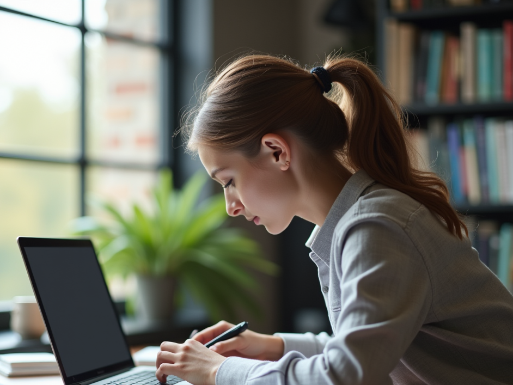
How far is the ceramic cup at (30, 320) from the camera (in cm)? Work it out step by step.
Opposite edges: (27, 295), (27, 339)
True span ≈ 12.0 cm
Apparent span = 339 − 295 = 44 px
Focal length ≈ 640 px
Distance from the camera = focal length × true span ÷ apparent span = 640 × 12.0 ÷ 44 = 174.5 cm
